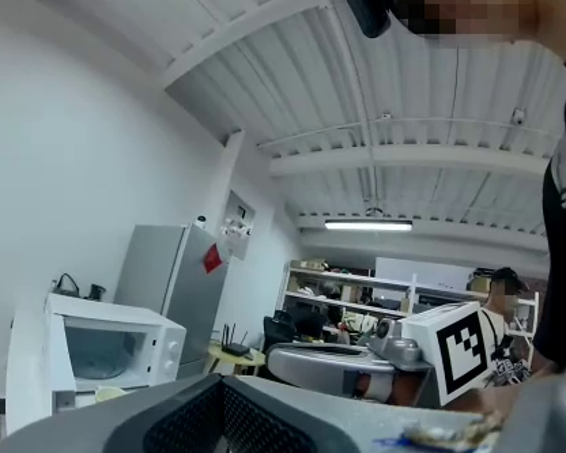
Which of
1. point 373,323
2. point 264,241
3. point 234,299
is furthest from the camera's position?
point 264,241

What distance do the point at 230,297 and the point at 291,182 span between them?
197.4 centimetres

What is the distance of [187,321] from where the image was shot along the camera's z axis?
1.018 m

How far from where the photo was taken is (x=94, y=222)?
102.7 cm

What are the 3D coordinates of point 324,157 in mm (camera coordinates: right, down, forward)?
(522, -865, 2606)

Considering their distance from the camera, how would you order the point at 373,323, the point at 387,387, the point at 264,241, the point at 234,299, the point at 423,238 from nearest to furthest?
the point at 387,387 < the point at 373,323 < the point at 234,299 < the point at 264,241 < the point at 423,238

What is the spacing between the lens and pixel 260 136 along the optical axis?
2.606 metres

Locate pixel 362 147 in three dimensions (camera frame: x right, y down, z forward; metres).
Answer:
(0.952, -0.951, 2.452)

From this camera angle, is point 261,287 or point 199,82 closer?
point 199,82

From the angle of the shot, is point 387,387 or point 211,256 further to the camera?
point 211,256

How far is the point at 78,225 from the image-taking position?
92.5 cm

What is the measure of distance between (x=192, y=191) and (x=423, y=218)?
12.165 ft

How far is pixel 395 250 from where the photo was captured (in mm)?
3579

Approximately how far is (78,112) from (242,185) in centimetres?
170.0

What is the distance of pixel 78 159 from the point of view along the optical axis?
94.8 cm

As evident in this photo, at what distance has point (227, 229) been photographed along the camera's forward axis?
81.81 inches

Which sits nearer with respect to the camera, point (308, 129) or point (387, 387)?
point (387, 387)

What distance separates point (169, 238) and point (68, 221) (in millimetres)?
691

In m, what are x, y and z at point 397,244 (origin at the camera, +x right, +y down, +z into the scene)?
(2.092, 0.256, 3.618)

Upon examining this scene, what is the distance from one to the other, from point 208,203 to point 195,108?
1.079 metres

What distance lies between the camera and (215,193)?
2.074m

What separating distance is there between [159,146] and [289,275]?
2883mm

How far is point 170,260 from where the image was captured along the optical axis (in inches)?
40.18
